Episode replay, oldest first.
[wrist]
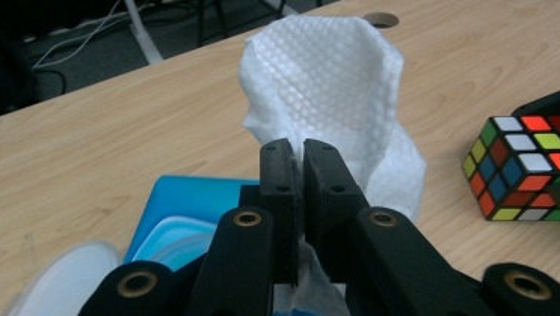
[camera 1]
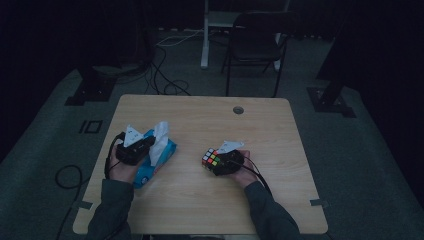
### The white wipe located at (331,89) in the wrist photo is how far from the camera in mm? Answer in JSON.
{"answer_mm": 126}

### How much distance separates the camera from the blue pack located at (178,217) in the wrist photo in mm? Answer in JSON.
{"answer_mm": 184}

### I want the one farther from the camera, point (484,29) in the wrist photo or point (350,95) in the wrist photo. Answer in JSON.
{"answer": "point (484,29) in the wrist photo"}

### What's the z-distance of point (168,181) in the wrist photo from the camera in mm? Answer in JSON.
{"answer_mm": 207}

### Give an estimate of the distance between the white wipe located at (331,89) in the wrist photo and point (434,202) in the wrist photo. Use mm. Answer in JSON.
{"answer_mm": 182}

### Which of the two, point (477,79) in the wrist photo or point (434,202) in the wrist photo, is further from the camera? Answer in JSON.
{"answer": "point (477,79) in the wrist photo"}

